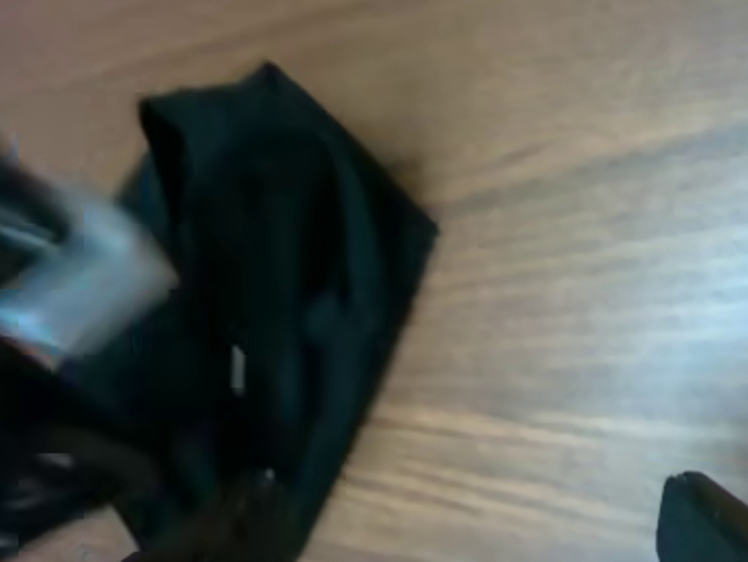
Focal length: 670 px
How big is the gap between the gripper tips and the black garment located at [287, 226]? A rough figure will do. Say it as you would aloud. -> Nine inches
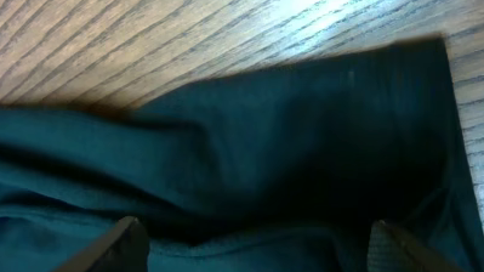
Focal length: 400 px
How big is the gap between the gripper tips and the black garment located at [258, 164]? A rough figure will do. Say it as you would aloud. -> Three inches
